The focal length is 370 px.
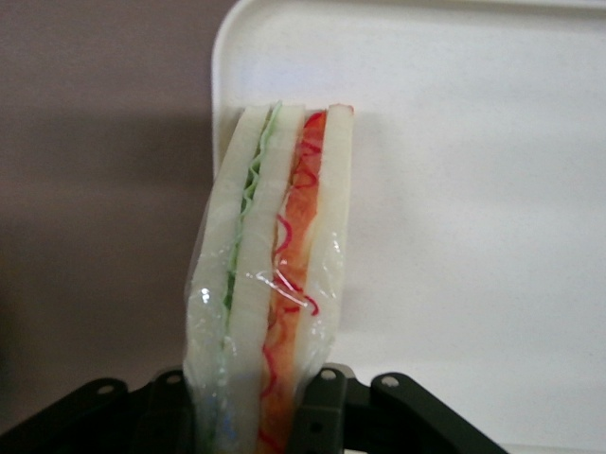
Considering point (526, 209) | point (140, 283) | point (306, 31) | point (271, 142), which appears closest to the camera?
point (271, 142)

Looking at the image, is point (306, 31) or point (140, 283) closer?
point (306, 31)

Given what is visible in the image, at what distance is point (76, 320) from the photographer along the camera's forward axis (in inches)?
8.69

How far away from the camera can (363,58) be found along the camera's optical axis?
164 mm

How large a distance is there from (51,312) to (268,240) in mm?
182

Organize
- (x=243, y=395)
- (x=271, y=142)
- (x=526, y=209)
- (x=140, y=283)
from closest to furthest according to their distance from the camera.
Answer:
(x=243, y=395) → (x=271, y=142) → (x=526, y=209) → (x=140, y=283)

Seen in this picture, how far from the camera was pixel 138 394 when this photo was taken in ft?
0.359

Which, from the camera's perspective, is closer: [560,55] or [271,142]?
[271,142]

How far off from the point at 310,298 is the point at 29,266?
18.8 centimetres

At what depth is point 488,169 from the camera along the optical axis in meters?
0.180

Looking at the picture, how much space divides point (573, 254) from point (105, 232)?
0.252 m

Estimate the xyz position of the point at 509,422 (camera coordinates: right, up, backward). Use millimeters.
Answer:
(131, -122, -234)

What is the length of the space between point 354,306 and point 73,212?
162 mm

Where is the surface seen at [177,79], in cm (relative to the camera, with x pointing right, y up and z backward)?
(-6.1, 7.2, -17.2)

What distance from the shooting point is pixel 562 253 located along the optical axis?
0.637 feet

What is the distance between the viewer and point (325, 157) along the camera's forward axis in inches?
5.23

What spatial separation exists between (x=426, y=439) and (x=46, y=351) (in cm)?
23.7

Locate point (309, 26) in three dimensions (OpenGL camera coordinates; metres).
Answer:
(0.001, 0.091, -0.161)

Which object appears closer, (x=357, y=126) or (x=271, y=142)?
(x=271, y=142)

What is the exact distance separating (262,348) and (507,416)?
20.9cm

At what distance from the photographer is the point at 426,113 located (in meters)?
0.171

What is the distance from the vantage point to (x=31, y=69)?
0.173 m

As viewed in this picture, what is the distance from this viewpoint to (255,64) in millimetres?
166
